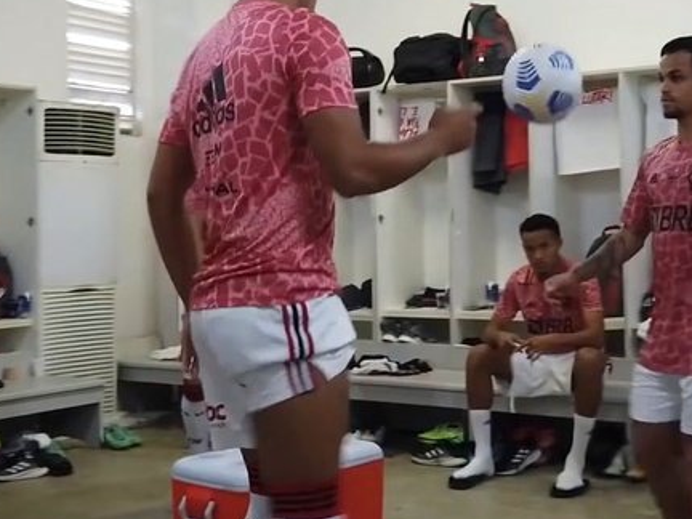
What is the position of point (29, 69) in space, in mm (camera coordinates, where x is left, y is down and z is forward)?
(1795, -1082, 6689)

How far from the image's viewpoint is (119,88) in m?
7.30

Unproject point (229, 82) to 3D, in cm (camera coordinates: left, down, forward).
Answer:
(19, -28, 187)

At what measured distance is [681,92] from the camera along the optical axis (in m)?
3.13

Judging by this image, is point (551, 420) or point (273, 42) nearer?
point (273, 42)

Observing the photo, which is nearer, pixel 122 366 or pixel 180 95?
pixel 180 95

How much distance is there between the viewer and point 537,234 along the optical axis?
17.3ft

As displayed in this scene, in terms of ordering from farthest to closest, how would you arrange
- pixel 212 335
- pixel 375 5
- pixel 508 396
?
1. pixel 375 5
2. pixel 508 396
3. pixel 212 335

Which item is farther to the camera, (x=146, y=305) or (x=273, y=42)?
(x=146, y=305)

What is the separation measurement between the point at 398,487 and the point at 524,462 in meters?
0.63

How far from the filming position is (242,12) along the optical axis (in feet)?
6.33

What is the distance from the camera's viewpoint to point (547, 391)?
5.32m

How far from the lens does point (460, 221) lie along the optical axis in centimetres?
613

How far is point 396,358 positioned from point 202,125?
4.42 metres

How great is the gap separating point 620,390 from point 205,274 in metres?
3.71

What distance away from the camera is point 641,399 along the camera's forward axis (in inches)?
124

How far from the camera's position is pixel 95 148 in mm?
6828

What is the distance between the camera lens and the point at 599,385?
16.8ft

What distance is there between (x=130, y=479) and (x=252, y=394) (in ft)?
12.8

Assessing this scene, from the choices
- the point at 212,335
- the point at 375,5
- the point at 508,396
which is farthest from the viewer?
the point at 375,5

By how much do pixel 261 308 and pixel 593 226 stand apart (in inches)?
178

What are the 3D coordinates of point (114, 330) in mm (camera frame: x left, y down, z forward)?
(1350, 412, 6941)

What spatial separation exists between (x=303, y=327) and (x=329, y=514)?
1.01ft
